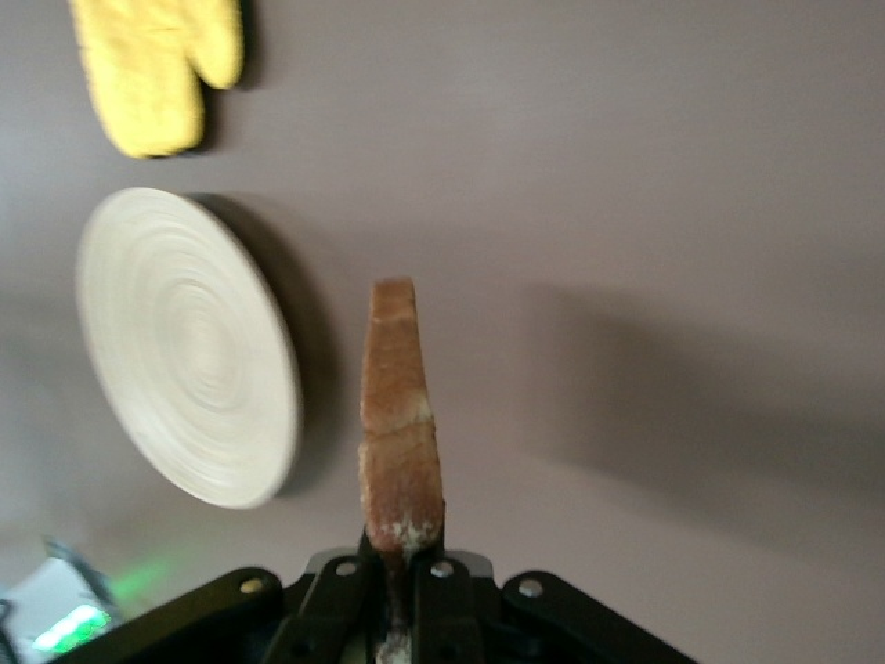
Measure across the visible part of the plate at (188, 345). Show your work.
Physical size: about 28.8 cm
Edges: (127, 189), (253, 505)
Size in pixels = sqrt((253 - 127)^2 + (505 - 189)^2) = 340 px
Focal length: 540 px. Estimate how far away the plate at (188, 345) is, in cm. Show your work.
Depth = focal length * physical size / size in pixels = 540 * 28.8 / 340 = 45.7 cm
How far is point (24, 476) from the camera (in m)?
0.899
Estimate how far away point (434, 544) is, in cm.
12.9
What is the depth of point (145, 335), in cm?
52.9
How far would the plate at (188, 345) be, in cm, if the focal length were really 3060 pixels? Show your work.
Depth = focal length * physical size / size in pixels = 3060 * 28.8 / 340 = 259.2 cm
